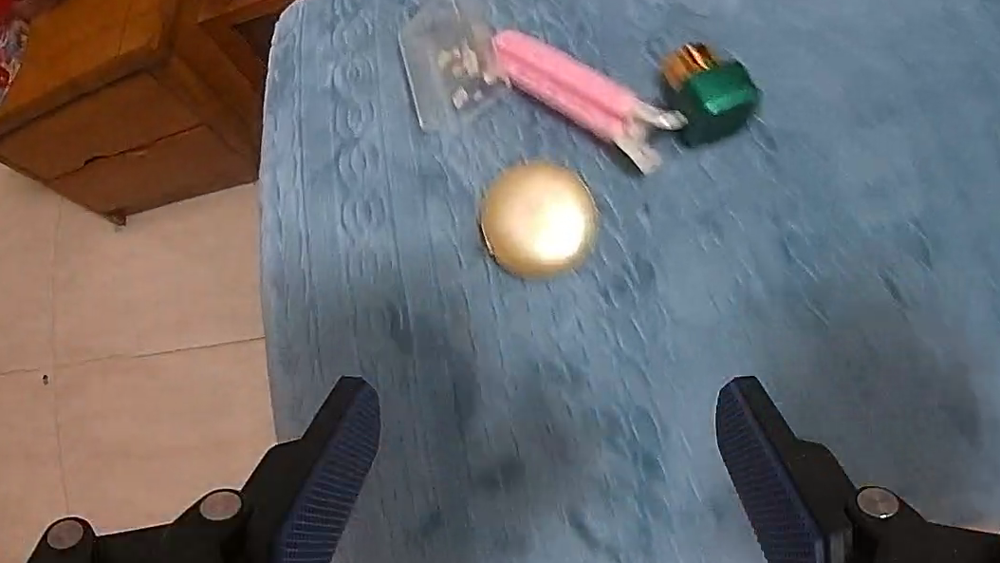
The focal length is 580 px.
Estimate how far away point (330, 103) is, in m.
0.307
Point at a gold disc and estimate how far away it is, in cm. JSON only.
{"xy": [536, 221], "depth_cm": 26.8}
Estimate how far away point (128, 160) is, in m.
0.798
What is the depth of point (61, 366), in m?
0.922
